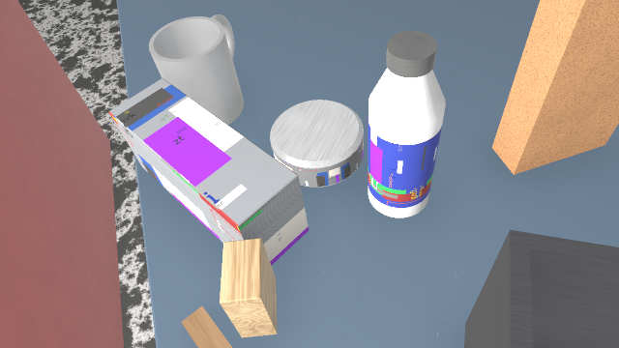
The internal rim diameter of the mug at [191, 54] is 6.3 centimeters.
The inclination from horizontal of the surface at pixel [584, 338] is 90 deg.
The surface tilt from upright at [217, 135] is 90 deg.
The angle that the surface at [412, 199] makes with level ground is 90 deg.
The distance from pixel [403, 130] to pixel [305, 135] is 12.2 centimeters.
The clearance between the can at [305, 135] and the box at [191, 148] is 2.5 centimeters.
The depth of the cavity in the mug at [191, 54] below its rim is 8.6 centimeters.
